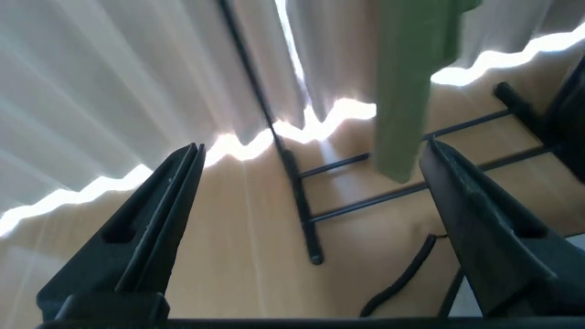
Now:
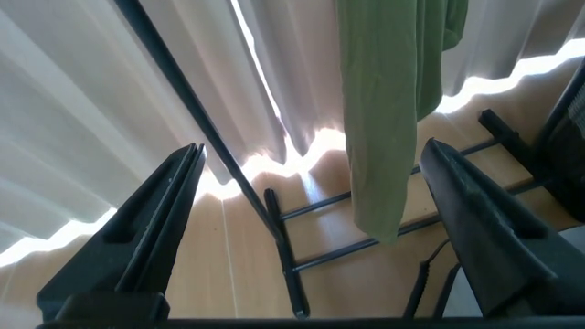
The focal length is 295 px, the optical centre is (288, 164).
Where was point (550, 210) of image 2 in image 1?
[556, 175]
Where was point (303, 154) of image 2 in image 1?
[321, 121]
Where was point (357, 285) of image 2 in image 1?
[370, 236]
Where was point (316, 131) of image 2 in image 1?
[336, 100]
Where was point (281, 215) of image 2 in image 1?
[298, 173]
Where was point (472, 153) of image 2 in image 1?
[484, 121]
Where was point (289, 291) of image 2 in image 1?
[306, 239]
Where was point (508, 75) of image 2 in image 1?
[523, 50]
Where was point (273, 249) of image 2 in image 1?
[291, 204]
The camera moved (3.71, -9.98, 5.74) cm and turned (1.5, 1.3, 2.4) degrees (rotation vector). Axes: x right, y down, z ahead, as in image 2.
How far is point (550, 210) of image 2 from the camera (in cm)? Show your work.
Same point in image 1: (556, 175)
Lens distortion: too large to triangulate
Estimated depth ~ 74.7 cm
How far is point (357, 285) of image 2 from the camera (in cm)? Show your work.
Same point in image 1: (370, 236)
Lens distortion: small
With the camera's turn undone = (370, 236) rotated by (-1.5, -1.3, -2.4) degrees = (366, 240)
Disparity in y = 240 - 285 = -45 px
Pixels from centre = 240 - 164 = 76 px
Depth = (focal length * move down - pixels from centre * move ahead) / disparity = (295 * (-9.98) - 76 * 5.74) / (-45) = (-2944.1 - 436.24) / (-45) = -3380.34 / (-45) = 75.1 cm
